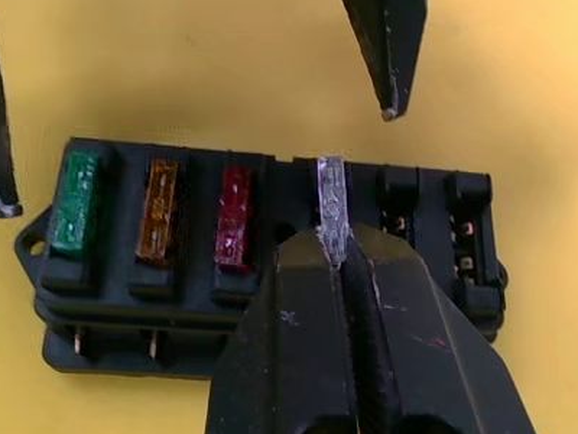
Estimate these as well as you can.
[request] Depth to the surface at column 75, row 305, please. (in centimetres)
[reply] Depth: 11.4 cm.
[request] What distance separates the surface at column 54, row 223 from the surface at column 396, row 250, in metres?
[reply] Around 0.070 m.
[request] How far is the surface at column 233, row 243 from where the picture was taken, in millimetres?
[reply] The camera is 116 mm from the surface at column 233, row 243.
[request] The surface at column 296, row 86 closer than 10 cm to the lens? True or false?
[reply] false
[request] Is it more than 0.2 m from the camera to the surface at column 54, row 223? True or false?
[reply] false
